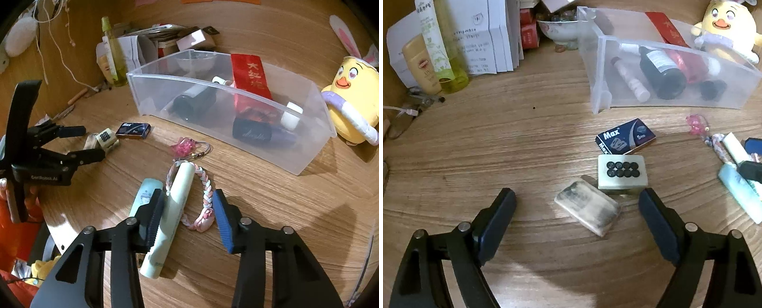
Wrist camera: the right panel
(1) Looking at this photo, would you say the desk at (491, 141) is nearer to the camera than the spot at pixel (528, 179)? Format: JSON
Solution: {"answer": false}
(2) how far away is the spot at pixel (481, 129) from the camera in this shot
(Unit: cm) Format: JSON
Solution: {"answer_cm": 16.5}
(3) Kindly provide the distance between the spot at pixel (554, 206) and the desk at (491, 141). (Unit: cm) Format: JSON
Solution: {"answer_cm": 8.8}
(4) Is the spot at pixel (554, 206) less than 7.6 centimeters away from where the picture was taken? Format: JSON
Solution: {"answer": false}
